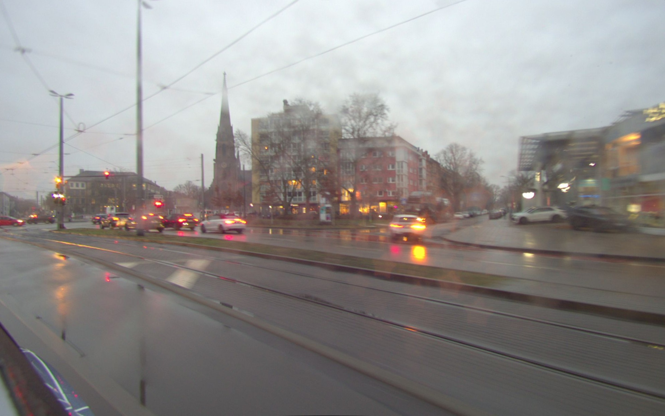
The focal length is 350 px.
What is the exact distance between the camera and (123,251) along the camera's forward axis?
14.1m

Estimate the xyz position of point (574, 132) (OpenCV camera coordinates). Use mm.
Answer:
(19006, -5520, 26577)

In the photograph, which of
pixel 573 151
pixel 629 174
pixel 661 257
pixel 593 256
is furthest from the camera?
pixel 573 151

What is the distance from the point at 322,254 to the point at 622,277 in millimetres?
7720

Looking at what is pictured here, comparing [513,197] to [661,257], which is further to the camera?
[513,197]

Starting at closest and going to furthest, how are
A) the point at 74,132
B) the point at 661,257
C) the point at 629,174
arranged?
1. the point at 661,257
2. the point at 74,132
3. the point at 629,174

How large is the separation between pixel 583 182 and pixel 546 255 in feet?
64.9

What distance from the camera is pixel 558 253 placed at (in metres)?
13.4

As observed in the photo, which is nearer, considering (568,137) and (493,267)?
(493,267)

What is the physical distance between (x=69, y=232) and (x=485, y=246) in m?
33.4

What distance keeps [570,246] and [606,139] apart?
61.5ft

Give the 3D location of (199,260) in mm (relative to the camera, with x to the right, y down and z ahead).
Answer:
(-4013, 1632, 10835)

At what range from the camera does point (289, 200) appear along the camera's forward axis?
7851 cm

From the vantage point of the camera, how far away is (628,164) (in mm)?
26503

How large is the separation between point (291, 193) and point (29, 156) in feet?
183

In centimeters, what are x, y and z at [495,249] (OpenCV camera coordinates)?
(755, 185, 1549)

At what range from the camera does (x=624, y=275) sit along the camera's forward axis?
8.08 metres

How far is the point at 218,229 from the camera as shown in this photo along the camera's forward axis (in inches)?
994

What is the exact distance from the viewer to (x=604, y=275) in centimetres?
819

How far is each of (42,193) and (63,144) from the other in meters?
8.24

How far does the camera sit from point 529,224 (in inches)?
1291

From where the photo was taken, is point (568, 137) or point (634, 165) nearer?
point (634, 165)

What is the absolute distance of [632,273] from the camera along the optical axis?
845 cm
